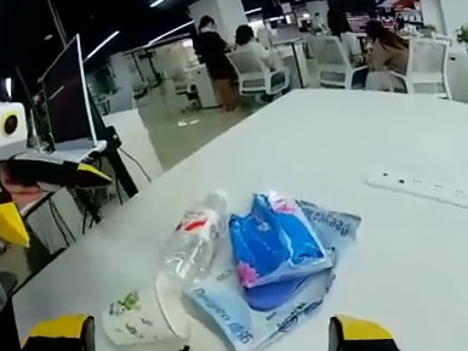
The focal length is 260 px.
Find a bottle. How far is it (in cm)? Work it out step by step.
Position in the image: (190, 245)
Edge pixels: (177, 225), (216, 245)
Size in the image = √((216 − 177)² + (245 − 225)²) = 44 px
Physical size ≈ 5.6 cm
Depth = focal length × physical size / size in the image = 260 × 5.6 / 44 = 33.1 cm
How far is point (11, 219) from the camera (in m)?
0.153
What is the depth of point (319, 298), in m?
0.235
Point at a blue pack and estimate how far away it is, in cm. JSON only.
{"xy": [278, 248], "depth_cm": 27.6}
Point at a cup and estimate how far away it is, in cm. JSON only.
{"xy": [148, 315], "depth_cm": 23.1}
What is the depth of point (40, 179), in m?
0.266
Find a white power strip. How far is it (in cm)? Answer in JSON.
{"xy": [406, 181], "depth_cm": 32.4}
